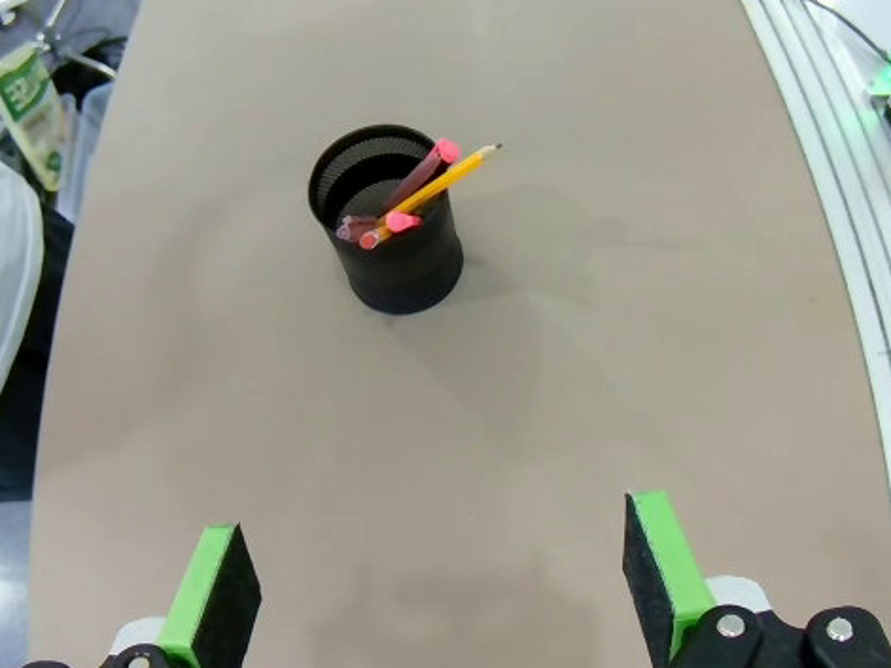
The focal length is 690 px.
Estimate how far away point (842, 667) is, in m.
0.078
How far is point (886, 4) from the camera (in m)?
0.582
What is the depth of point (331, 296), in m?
0.476
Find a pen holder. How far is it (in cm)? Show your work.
Position in the image: (409, 273)
Edges: (359, 131), (411, 313)
Size in the image = sqrt((411 - 359)**2 + (313 - 131)**2) = 189 px
True size ~ 12.4 cm
Distance from the camera = focal length * true size / size in the image = 690 * 12.4 / 189 = 45.3 cm
